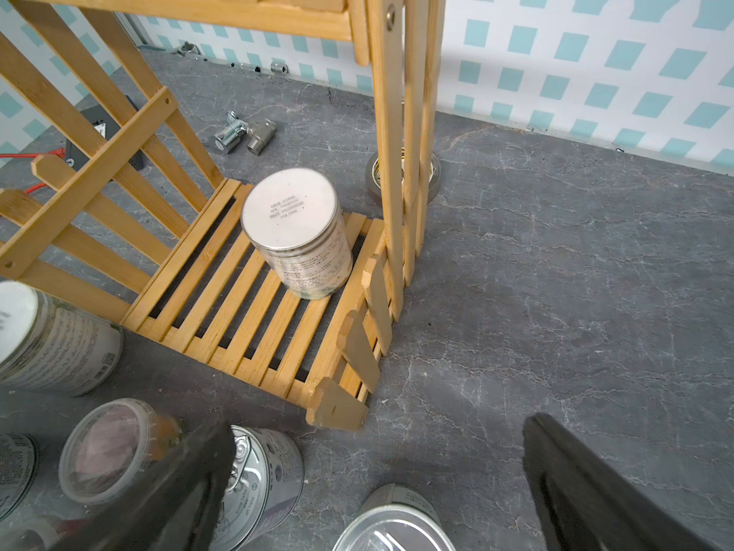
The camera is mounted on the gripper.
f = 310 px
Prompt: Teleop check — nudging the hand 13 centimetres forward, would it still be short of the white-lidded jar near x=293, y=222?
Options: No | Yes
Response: Yes

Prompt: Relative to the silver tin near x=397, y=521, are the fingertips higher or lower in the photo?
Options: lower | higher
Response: higher

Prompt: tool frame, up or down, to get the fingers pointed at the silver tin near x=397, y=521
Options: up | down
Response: down

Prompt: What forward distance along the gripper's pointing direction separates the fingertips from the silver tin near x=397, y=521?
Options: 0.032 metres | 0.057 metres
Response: 0.032 metres

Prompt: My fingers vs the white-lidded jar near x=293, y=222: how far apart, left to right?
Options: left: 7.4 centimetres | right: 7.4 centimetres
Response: left: 7.4 centimetres

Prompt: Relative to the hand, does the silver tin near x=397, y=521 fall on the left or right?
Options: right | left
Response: right

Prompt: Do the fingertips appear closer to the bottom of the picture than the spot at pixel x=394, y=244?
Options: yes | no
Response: yes

